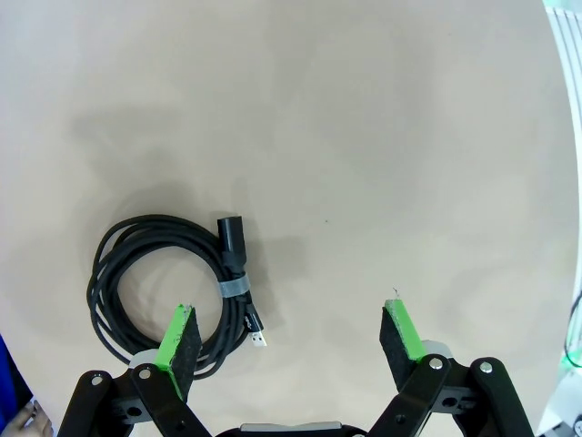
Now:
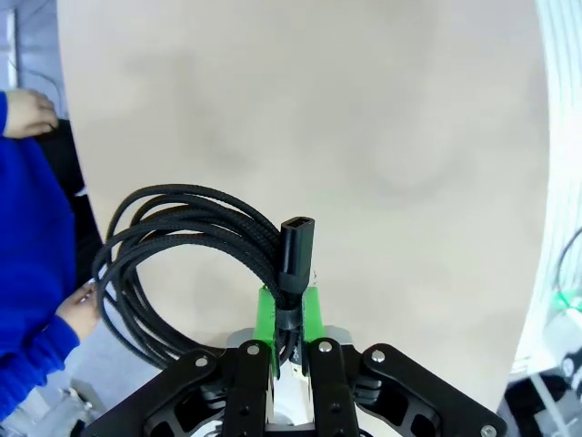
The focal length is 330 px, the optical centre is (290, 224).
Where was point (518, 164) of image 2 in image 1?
[545, 256]
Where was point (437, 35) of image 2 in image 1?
[442, 91]
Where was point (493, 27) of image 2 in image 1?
[512, 71]
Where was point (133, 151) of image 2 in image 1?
[30, 285]
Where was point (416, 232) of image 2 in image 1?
hidden
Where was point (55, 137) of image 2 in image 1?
out of view
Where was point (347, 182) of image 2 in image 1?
[321, 325]
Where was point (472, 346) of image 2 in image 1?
out of view
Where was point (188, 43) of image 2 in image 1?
[73, 133]
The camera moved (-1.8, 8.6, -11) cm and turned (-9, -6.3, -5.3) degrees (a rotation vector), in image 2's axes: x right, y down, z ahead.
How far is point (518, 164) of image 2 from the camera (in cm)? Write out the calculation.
Same point in image 1: (545, 256)
Lens distortion: too large to triangulate
Depth ≈ 31.5 cm
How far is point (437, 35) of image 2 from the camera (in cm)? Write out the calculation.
Same point in image 1: (442, 91)
Lens distortion: too large to triangulate
Depth ≈ 27.9 cm
